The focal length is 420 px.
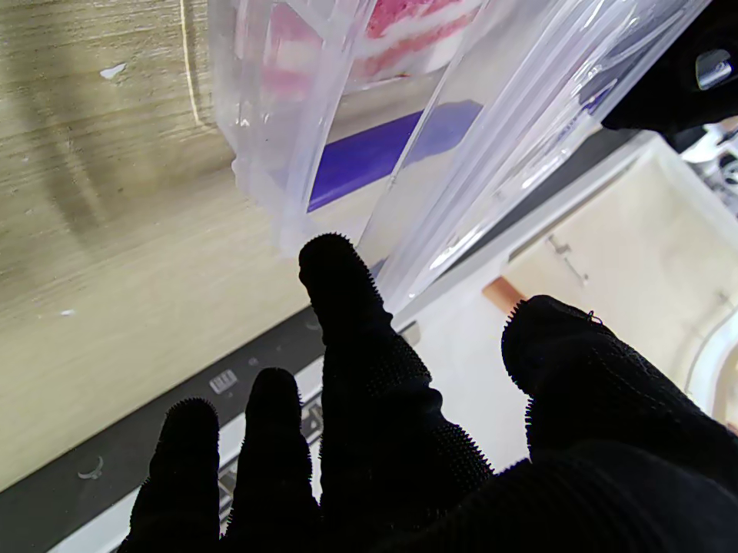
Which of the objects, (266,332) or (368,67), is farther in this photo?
(266,332)

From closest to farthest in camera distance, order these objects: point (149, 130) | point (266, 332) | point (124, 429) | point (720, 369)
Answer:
point (149, 130)
point (124, 429)
point (266, 332)
point (720, 369)

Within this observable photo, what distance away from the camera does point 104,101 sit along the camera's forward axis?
142 millimetres

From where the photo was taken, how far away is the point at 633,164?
0.805 m

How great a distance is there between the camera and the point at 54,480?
1.256 ft

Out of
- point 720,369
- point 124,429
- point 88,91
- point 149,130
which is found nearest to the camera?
point 88,91

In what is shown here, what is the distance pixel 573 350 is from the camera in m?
0.075

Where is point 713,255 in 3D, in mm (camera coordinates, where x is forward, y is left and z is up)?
(774, -656, 40)

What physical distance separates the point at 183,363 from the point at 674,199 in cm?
90.1

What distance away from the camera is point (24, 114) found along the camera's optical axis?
0.129m

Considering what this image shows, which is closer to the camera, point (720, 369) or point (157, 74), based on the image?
point (157, 74)

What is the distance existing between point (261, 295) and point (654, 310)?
2.207 ft

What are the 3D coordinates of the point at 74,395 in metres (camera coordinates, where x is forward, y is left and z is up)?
(0.307, 0.212, -0.086)

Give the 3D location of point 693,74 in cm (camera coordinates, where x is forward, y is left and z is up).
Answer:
(17.3, -13.8, 8.6)

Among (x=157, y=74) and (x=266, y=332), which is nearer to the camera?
(x=157, y=74)

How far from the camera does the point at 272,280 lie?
366mm

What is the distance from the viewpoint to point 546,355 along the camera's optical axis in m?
0.079

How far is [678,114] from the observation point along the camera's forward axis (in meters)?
0.202

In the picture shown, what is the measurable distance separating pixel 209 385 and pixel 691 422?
0.458 meters

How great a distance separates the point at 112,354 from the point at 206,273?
8.9 centimetres

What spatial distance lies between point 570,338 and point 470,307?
1.753 feet

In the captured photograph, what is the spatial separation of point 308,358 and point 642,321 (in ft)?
1.861

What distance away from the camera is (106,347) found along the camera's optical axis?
0.921 ft
